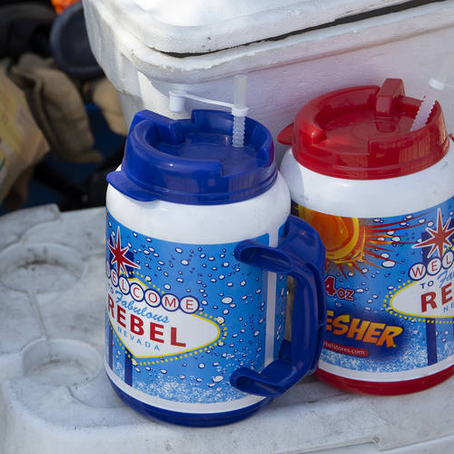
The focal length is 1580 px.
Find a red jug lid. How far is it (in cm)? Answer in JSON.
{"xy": [365, 133], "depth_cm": 135.0}
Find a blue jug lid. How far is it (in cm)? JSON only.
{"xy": [195, 160], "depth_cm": 130.5}
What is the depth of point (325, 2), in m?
1.389
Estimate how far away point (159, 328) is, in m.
1.333
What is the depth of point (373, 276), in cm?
133.7
